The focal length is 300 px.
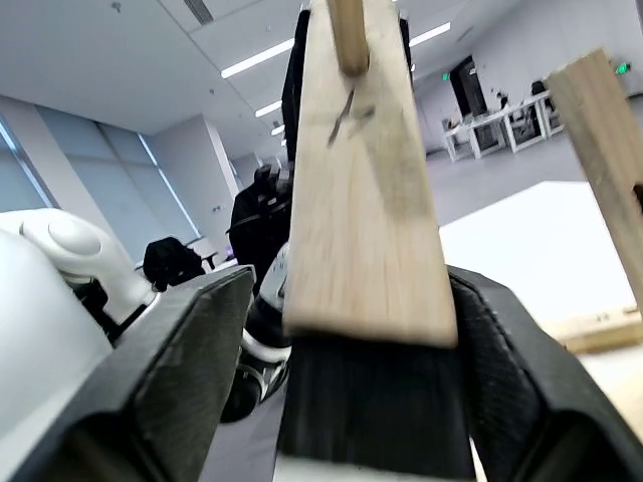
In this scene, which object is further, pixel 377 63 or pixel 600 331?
pixel 600 331

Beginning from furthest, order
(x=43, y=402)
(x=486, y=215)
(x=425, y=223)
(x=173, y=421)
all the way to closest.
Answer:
(x=486, y=215), (x=43, y=402), (x=425, y=223), (x=173, y=421)

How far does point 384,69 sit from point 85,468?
120 millimetres

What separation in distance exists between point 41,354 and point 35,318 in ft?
0.083

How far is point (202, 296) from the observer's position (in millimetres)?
71

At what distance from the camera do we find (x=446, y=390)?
64 mm

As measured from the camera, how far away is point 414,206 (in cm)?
8.4

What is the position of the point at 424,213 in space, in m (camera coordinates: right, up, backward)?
(0.026, 0.012, -0.083)

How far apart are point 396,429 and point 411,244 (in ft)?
0.141

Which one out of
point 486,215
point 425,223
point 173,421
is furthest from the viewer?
point 486,215

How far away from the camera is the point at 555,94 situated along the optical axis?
21.2 cm

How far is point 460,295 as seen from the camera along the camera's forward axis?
74 millimetres

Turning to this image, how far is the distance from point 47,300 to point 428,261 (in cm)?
27.4

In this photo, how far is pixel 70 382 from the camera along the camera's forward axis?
0.213 metres

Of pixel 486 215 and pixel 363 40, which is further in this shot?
pixel 486 215

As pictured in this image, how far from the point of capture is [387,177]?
8.9 cm

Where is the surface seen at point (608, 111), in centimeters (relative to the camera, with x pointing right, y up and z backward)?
(18.0, 9.4, -19.5)

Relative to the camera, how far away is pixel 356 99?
101 mm

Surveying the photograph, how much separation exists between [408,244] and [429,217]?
0.010 m

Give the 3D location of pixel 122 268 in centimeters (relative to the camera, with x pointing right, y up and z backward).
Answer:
(-20.2, -1.2, -29.6)

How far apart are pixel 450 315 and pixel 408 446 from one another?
0.029 metres

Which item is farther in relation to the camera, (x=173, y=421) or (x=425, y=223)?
(x=425, y=223)

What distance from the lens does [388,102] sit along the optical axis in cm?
9.9
